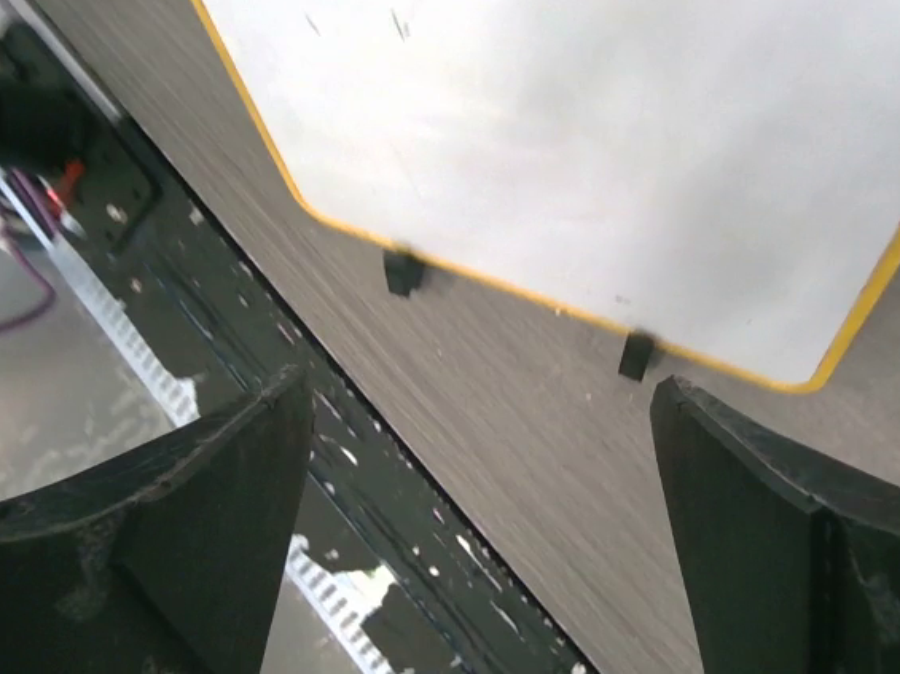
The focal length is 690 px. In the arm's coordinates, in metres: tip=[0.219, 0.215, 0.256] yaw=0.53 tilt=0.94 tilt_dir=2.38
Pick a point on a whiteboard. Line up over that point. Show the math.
Whiteboard: pixel (625, 117)
Where the gripper would land: (634, 342)
Gap right in the picture ≈ 0.014 m
Gap up in the picture ≈ 0.082 m
Picture right, in the arm's axes = (cos(yaw), sin(yaw)) = (cos(0.53), sin(0.53)) = (0.863, 0.506)
Picture up, in the arm's axes = (-sin(yaw), cos(yaw)) = (-0.506, 0.863)
Move = gap right × picture right + gap up × picture up = 0.014 × (0.863, 0.506) + 0.082 × (-0.506, 0.863) = (-0.029, 0.078) m
New position = tip + move = (0.219, 0.215) + (-0.029, 0.078) = (0.190, 0.293) m
Distance to move = √((-0.029)² + 0.078²) = 0.083 m
Lined up before the move (within 0.02 m)? 0.083 ≥ 0.02, so no
